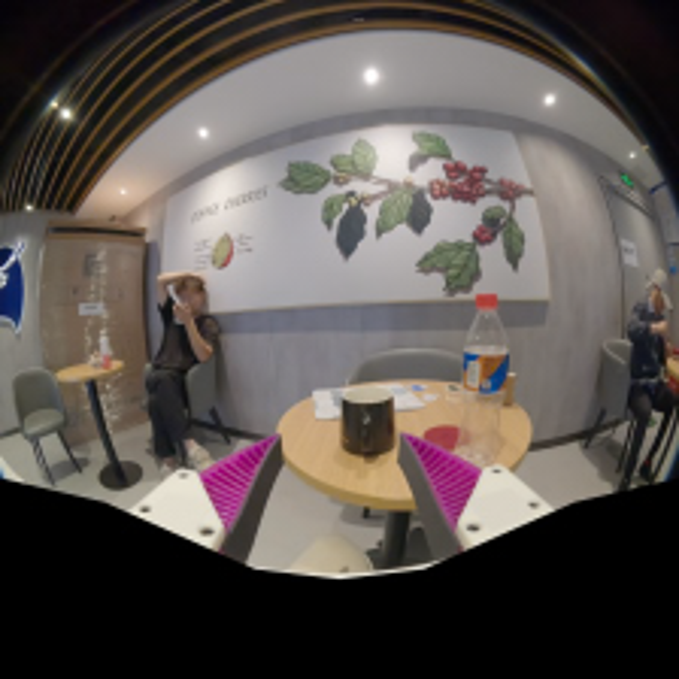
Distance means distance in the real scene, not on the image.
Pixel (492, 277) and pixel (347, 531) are 1.56 m apart.
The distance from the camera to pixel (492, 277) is 1.30 m.
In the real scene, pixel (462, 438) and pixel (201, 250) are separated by 2.14 m, point to point.
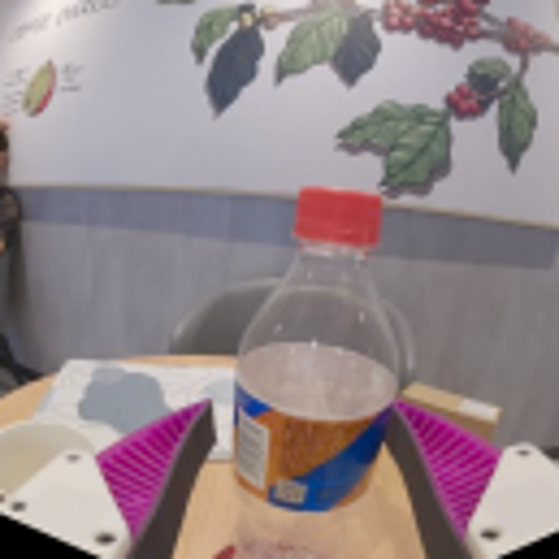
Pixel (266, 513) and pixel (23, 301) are 1.91 m apart.
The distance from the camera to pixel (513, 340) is 1.18 m.
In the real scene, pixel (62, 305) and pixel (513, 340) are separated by 1.86 m, point to point.
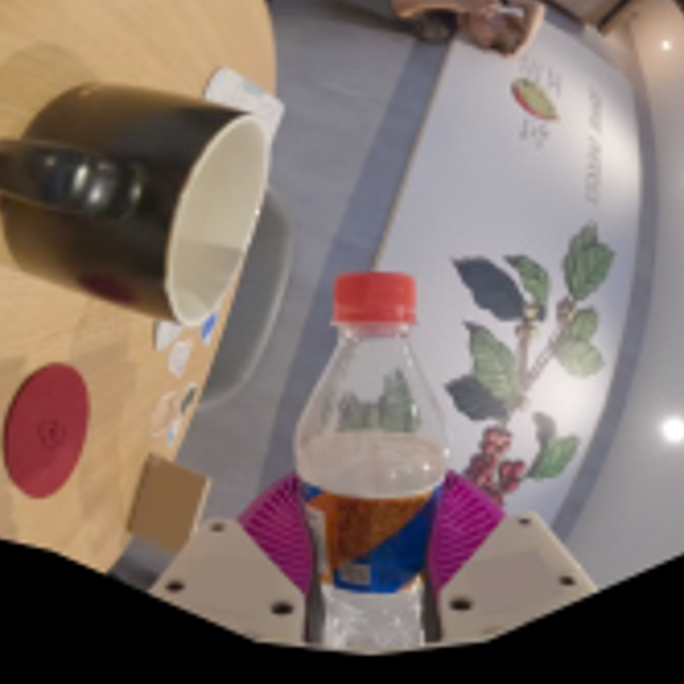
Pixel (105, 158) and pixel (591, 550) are 2.03 m apart.
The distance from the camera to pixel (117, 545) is 0.32 m.
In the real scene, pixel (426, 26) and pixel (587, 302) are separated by 1.44 m, point to point.
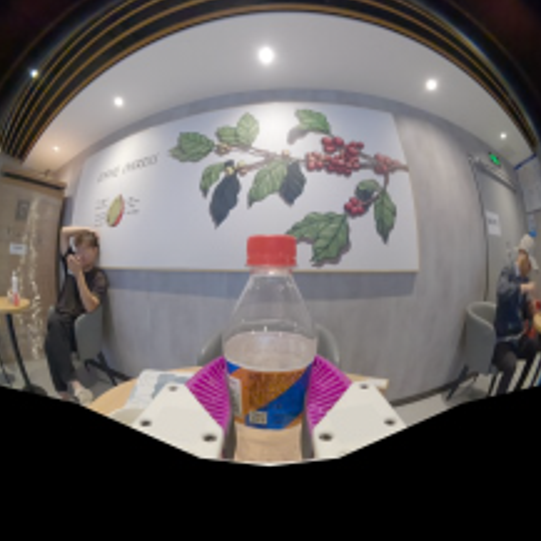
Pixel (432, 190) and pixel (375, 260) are 0.74 m apart.
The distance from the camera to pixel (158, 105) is 1.27 m.
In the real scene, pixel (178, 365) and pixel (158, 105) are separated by 2.14 m, point to point.
